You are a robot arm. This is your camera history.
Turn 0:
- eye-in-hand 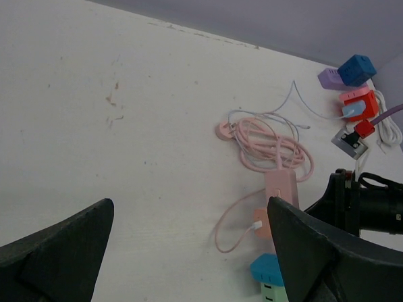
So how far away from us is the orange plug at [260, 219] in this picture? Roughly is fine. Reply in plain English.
42 centimetres or so.
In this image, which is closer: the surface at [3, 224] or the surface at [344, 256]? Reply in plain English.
The surface at [344, 256] is in front.
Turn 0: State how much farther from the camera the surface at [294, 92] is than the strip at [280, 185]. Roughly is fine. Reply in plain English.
The surface at [294, 92] is farther by 26 centimetres.
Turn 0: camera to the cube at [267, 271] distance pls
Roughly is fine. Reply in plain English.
Somewhere near 37 centimetres.
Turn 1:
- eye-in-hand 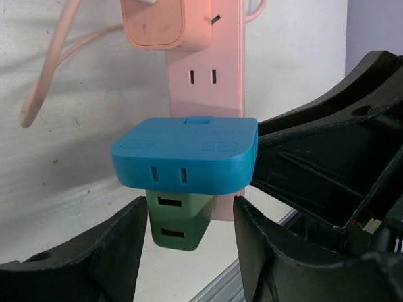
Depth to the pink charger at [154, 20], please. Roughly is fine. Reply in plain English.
It's about 10 centimetres away.
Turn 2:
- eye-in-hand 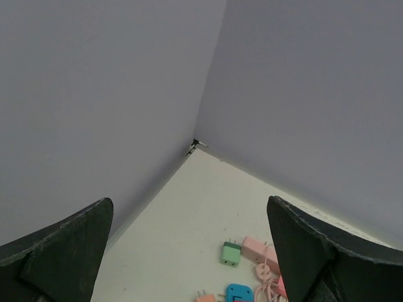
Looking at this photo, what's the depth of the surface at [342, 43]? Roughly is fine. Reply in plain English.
It's about 57 centimetres away.
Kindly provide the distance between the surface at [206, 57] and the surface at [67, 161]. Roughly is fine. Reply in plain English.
Estimated: 46 centimetres.
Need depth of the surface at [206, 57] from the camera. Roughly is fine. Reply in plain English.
Maybe 69 centimetres.
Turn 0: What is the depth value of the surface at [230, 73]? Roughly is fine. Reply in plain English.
Close to 60 centimetres.
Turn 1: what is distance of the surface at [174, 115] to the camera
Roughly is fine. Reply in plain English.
Estimated at 15 centimetres.
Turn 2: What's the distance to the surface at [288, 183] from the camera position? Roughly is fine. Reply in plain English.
83 centimetres from the camera.
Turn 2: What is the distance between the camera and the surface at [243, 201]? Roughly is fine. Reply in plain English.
That's 75 centimetres.
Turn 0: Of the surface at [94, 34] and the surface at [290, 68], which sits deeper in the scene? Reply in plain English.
The surface at [290, 68] sits farther back.
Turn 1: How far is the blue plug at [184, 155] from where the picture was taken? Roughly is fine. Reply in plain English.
10 centimetres.
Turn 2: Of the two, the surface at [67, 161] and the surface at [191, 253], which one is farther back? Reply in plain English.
Farther: the surface at [191, 253]
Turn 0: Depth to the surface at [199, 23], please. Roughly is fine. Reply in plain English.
Somewhere near 65 centimetres.
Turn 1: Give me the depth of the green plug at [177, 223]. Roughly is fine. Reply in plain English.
It's 13 centimetres away.
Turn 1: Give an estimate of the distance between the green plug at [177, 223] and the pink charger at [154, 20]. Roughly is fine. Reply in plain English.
That's roughly 9 centimetres.
